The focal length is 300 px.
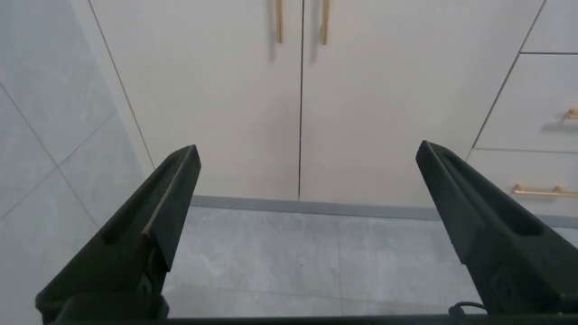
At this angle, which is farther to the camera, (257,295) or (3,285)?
(257,295)

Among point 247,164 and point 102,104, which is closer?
point 102,104

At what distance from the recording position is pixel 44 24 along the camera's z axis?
1.583 feet

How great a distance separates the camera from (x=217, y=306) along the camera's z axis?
77.0 cm

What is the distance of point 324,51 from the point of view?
22.78 inches

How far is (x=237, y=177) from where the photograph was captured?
825 mm

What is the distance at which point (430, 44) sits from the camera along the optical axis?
560 millimetres

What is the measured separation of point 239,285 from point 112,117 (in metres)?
0.538

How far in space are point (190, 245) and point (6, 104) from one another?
59.2cm

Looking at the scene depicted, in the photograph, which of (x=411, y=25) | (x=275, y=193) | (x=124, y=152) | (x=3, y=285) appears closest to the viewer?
(x=3, y=285)

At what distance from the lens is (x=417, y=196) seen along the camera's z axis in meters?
0.850

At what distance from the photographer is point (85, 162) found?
0.589m

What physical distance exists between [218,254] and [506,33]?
0.870 metres

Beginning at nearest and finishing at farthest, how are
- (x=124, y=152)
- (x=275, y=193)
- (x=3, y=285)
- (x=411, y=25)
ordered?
(x=3, y=285), (x=411, y=25), (x=124, y=152), (x=275, y=193)

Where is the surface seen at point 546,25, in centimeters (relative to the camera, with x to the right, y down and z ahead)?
(46.9, -25.6, 53.0)

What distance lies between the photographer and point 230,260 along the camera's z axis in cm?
86.7

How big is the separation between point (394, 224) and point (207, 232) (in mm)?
599

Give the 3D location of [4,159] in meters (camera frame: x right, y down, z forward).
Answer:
(-0.419, -0.010, 0.424)

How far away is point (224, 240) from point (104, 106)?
0.499m

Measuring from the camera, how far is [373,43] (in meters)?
0.563

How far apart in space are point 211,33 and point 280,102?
0.197 meters

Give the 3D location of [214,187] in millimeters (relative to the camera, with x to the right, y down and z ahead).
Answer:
(-218, 62, 855)
